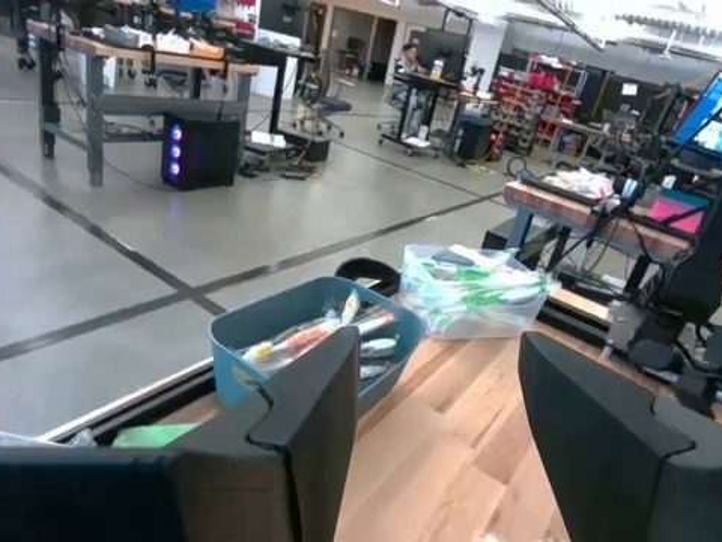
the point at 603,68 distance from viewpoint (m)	4.93
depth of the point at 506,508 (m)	0.42
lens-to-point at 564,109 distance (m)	5.15
